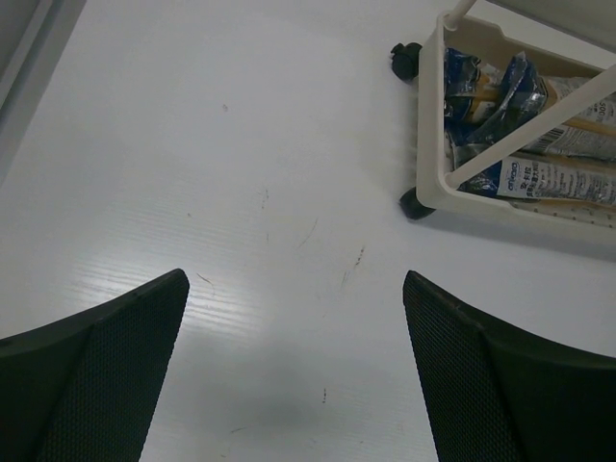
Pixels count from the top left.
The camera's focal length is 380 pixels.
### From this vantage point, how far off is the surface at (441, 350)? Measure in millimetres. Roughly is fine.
~105 mm

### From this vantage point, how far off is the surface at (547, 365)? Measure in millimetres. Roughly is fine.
~60 mm

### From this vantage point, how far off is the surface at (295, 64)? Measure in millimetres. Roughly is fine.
~405 mm

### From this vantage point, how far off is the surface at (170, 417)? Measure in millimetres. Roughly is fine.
~294 mm

